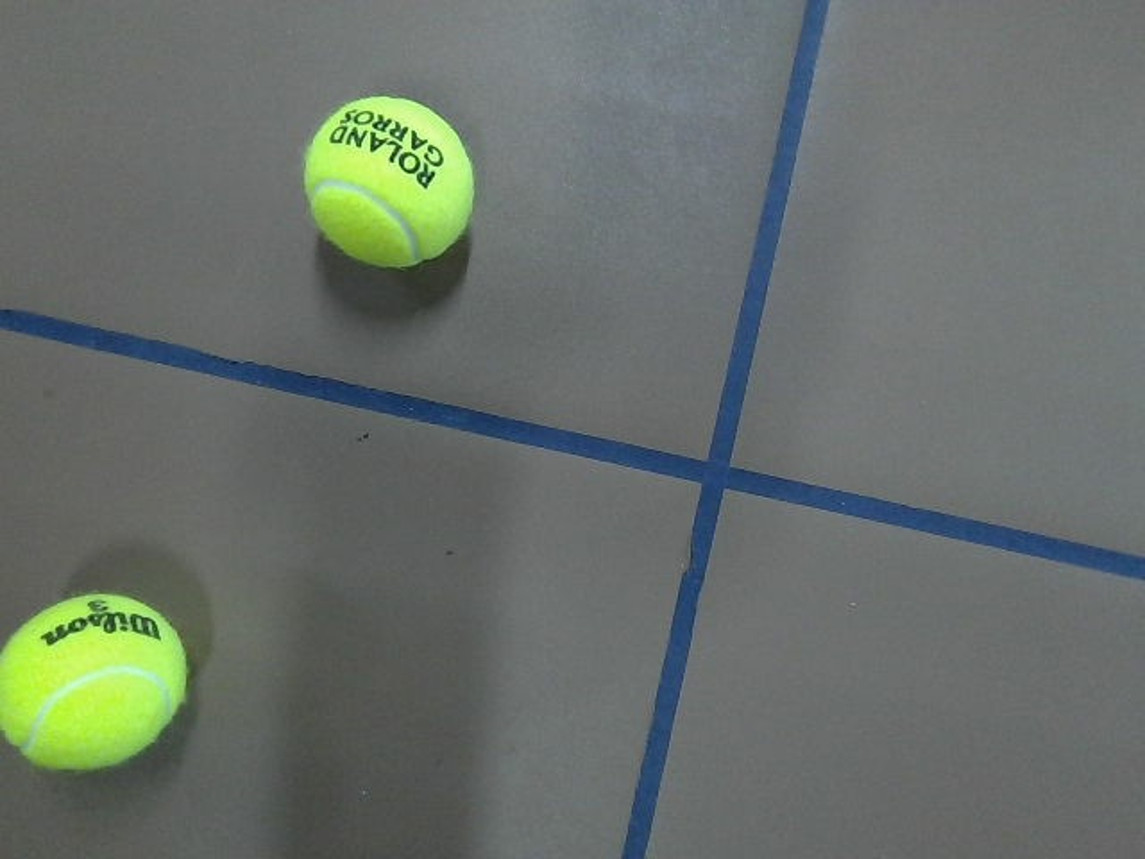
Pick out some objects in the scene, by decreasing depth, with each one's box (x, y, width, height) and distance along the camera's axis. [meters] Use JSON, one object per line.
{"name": "yellow tennis ball", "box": [304, 97, 170, 171], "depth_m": 0.315}
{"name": "yellow tennis ball", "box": [0, 594, 186, 176], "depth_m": 0.309}

